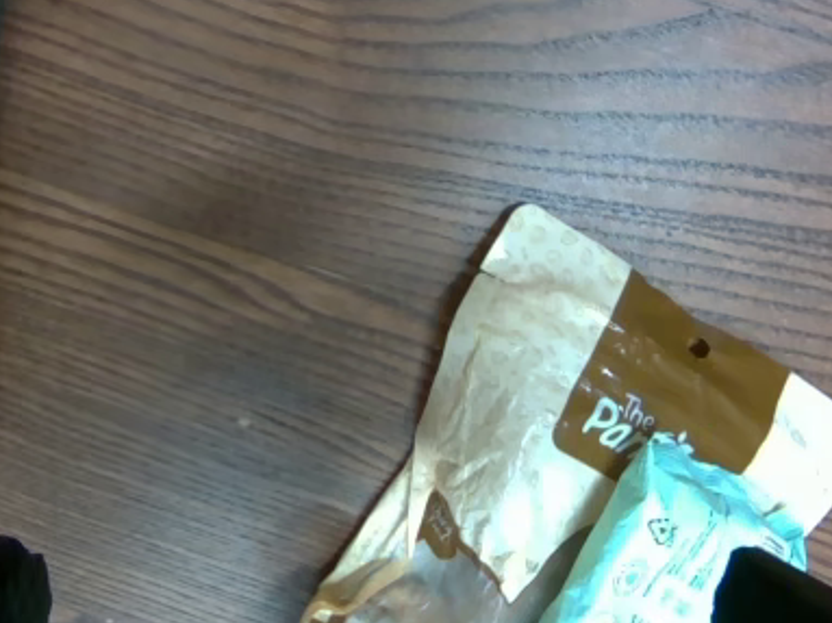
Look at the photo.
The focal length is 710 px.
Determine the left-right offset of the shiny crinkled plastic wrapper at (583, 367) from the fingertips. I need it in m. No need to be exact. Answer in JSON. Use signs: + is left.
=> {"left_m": -0.07}
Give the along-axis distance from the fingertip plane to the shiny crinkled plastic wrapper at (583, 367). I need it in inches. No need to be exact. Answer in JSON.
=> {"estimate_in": 5}
